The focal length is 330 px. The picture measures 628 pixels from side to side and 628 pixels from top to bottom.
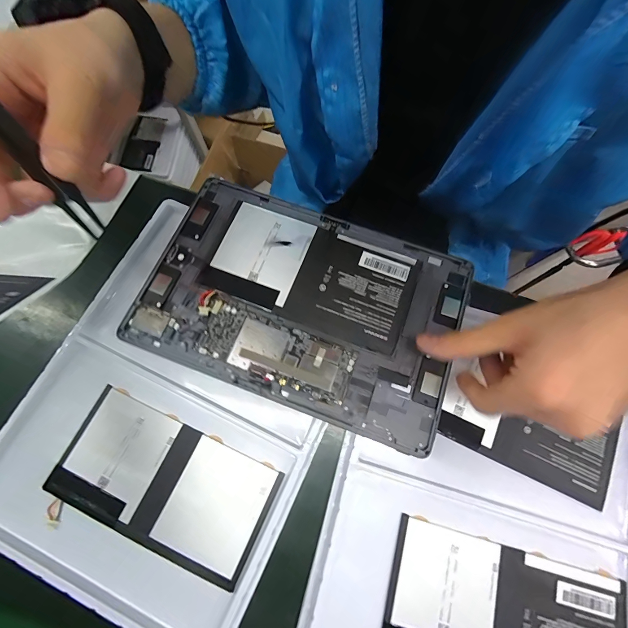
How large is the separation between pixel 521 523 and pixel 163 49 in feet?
1.518

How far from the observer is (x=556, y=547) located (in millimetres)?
260

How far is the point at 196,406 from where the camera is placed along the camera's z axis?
0.932 ft

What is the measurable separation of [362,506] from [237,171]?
3.275 ft

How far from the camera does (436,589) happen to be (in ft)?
0.820

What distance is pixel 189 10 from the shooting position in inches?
10.72

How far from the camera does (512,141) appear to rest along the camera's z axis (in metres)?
0.215

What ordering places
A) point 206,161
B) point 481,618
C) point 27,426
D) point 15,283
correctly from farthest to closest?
point 206,161 > point 27,426 > point 481,618 > point 15,283

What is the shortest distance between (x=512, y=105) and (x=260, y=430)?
296mm

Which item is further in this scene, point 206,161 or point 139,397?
point 206,161

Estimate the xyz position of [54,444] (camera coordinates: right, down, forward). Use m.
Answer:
(-0.221, 0.111, 0.278)

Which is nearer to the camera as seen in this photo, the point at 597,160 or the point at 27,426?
the point at 597,160

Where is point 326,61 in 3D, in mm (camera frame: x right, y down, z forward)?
(9, -176, 229)

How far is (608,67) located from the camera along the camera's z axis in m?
0.163

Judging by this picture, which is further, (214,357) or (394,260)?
(394,260)

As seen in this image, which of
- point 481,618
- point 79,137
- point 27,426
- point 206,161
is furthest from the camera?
point 206,161

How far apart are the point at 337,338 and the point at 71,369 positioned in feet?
0.777

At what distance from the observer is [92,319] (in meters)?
0.305

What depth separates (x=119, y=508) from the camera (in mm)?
265

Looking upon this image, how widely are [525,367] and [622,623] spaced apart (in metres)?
0.230

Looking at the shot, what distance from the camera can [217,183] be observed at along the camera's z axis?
1.015ft

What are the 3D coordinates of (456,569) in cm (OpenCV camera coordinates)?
(11.0, 19.7, 25.2)

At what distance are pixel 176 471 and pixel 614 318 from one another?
32.4 cm
